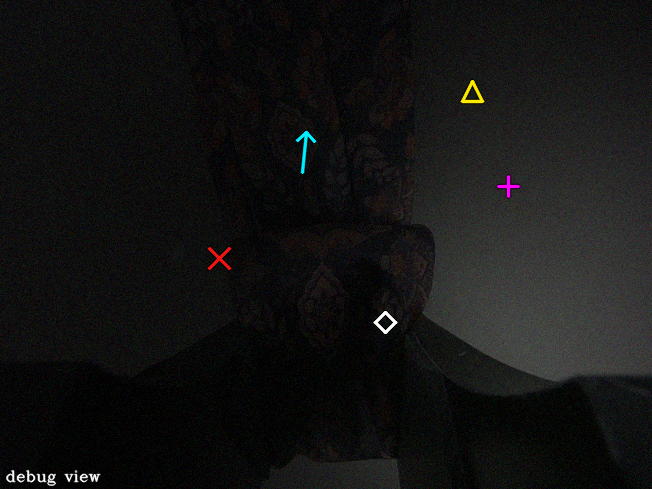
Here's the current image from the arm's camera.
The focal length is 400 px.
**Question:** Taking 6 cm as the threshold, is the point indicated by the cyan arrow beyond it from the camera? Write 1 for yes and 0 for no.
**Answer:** 1

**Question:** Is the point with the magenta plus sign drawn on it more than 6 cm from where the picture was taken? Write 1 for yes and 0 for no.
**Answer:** 1

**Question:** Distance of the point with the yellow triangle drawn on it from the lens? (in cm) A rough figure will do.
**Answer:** 12 cm

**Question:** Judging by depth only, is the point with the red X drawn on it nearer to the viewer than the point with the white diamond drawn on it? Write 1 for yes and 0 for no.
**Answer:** 0

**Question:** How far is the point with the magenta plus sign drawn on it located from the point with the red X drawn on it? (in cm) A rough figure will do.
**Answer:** 10 cm

